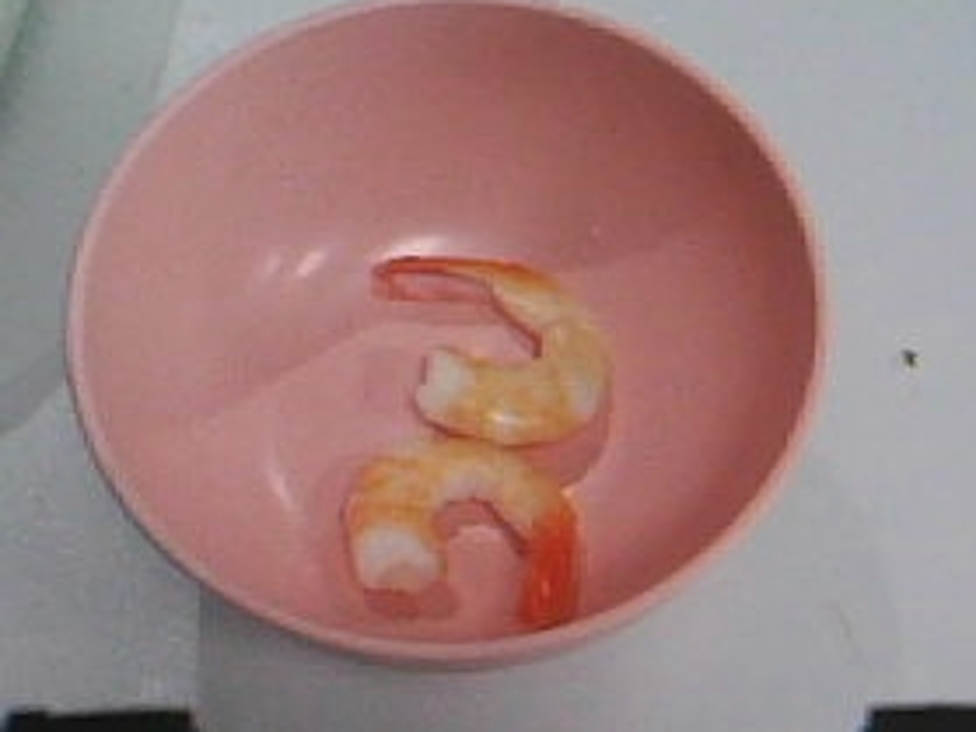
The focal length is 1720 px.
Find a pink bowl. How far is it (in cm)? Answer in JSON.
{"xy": [421, 124], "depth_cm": 35.0}
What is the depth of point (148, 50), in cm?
40.3
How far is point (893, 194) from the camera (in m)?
0.386
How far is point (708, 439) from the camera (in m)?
0.328
